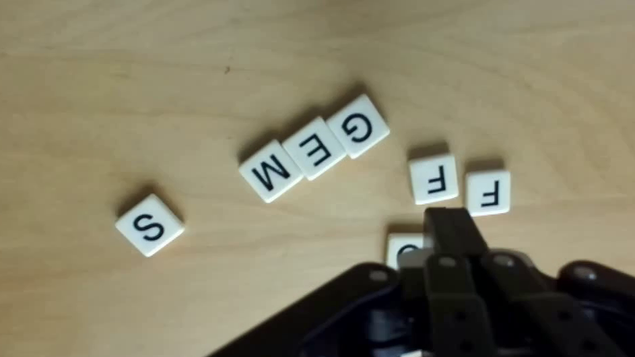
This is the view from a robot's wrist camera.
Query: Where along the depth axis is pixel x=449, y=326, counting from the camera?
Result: around 9.3 centimeters
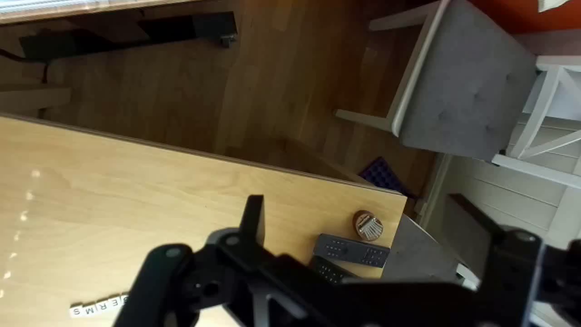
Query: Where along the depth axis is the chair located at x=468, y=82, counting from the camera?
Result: around 99.7 centimeters
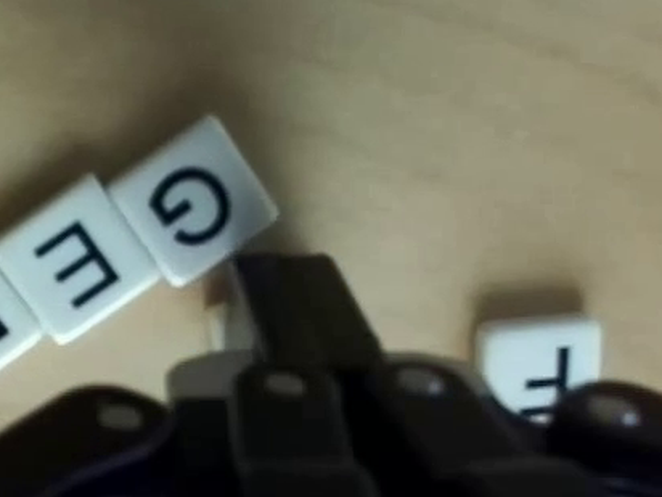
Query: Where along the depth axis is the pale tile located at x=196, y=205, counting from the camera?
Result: around 16.9 centimeters
